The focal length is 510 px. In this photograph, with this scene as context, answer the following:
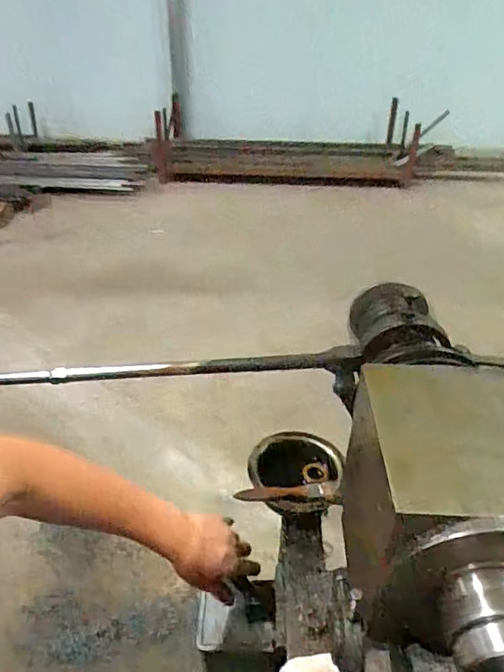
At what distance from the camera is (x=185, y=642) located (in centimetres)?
124.2

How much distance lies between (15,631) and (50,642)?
9.7cm

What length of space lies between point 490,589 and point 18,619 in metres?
1.31

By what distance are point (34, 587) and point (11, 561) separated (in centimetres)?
10.6

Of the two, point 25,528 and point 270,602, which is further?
point 25,528

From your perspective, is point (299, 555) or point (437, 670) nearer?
point (437, 670)

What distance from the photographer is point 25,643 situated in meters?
1.24

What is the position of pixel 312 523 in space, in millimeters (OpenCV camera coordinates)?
(81, 251, 687)

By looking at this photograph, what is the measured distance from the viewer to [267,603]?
2.170 feet

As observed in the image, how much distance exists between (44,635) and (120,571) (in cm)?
22.8

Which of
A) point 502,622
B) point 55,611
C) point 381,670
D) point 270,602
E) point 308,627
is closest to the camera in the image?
point 502,622

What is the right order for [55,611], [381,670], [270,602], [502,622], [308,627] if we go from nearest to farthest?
[502,622], [381,670], [308,627], [270,602], [55,611]

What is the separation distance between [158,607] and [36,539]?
414 mm

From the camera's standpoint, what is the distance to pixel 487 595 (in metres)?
0.35

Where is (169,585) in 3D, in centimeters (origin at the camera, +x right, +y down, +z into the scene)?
(-21.8, 66.2, 136.2)

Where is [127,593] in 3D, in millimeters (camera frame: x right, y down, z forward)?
(-331, 684, 1361)

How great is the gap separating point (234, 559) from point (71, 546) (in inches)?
41.05

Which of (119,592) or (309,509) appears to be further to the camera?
(119,592)

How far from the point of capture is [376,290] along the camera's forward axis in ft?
2.28

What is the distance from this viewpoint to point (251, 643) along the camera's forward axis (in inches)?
24.01

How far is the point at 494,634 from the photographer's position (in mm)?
333

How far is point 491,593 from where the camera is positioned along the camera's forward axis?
34.9 cm

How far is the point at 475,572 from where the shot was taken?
36.2cm
